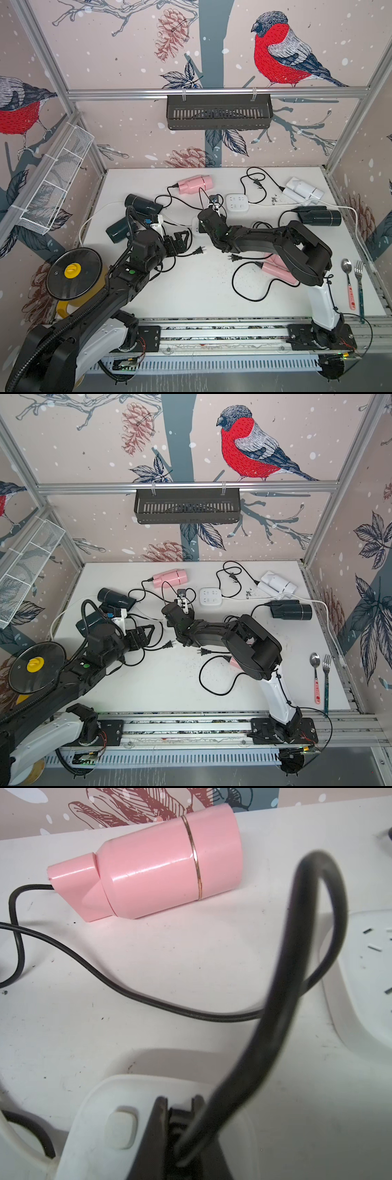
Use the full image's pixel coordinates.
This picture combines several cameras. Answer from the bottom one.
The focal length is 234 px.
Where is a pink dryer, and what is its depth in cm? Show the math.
Location: (155, 863)
Opposite edges: (62, 898), (241, 842)
Span in pixels = sqrt((241 - 62)**2 + (898 - 842)**2) = 188 px
True span ~ 15.5 cm
Distance from the camera = focal length * true span / span in pixels = 234 * 15.5 / 188 = 19.3 cm
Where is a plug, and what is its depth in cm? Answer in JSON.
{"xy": [175, 1124], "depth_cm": 8.3}
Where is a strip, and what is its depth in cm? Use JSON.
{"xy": [100, 1094], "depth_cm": 13.0}
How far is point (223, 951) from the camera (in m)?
0.202
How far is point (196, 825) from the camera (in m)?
0.186
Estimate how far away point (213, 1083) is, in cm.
15.2
